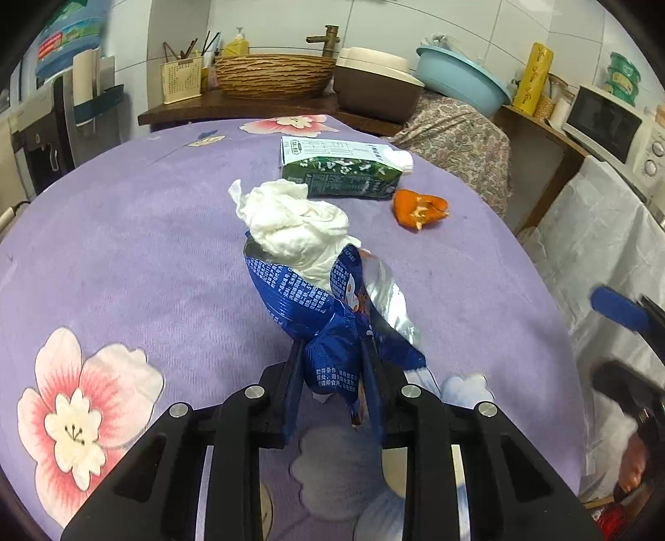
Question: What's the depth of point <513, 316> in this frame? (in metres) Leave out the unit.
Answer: 0.188

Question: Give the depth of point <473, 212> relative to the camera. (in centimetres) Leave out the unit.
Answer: 26.9

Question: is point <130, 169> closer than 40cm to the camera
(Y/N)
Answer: Y.

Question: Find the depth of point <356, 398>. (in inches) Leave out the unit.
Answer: 4.1

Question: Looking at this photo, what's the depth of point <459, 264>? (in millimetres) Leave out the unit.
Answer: 215

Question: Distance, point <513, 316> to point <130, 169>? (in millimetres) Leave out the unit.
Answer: 443

